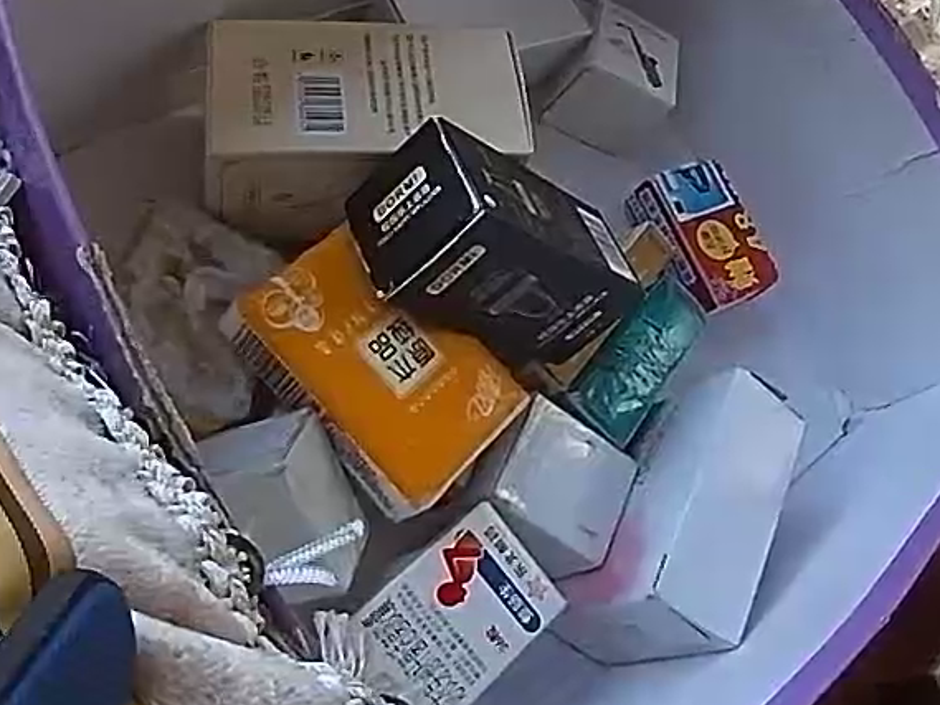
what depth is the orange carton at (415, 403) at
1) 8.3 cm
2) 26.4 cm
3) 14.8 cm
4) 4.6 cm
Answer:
2
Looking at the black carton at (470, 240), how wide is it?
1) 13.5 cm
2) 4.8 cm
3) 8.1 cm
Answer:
2
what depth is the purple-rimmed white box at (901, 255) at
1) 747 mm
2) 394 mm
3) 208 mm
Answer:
2
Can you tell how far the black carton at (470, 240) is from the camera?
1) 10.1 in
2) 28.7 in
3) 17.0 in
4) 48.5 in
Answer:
1
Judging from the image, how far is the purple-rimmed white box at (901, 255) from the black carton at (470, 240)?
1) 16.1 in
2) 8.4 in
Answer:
2
